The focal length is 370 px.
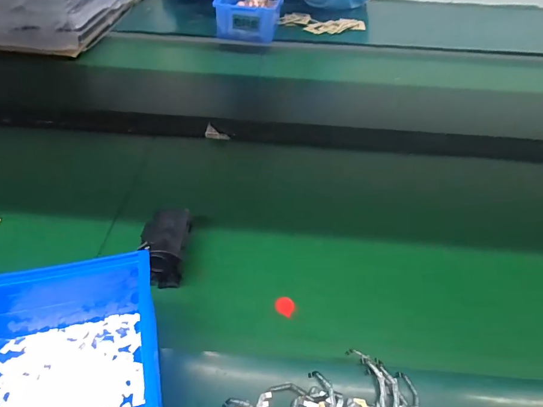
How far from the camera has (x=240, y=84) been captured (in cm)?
104.6

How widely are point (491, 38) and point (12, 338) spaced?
1344 mm

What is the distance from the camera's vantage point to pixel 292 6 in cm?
85.5

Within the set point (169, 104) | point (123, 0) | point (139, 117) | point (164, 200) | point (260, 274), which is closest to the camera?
point (260, 274)

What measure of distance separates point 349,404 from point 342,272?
4.90 inches

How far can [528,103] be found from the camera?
0.640 metres

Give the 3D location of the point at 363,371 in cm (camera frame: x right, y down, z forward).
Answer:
(6.8, 12.6, 27.6)

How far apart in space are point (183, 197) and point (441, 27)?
108.2 centimetres

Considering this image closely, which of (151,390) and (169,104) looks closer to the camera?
(151,390)

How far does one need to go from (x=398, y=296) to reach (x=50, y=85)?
86.8cm

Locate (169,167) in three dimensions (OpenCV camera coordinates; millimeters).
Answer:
(-128, -44, 459)

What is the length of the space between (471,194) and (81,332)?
468mm

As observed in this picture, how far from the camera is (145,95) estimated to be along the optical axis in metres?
0.936

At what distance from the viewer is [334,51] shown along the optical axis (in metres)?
0.820

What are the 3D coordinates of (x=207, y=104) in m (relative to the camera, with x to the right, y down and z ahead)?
(-0.182, -0.279, 1.044)

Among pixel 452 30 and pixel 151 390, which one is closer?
pixel 151 390

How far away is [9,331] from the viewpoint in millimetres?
272

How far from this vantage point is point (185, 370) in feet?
0.880

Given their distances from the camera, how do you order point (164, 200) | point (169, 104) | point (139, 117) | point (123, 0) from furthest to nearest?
point (169, 104) → point (123, 0) → point (139, 117) → point (164, 200)

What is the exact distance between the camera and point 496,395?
10.71 inches

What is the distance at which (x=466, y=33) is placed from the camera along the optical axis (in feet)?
3.767

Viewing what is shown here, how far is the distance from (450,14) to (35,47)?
3.619 feet

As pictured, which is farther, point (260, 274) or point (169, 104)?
point (169, 104)
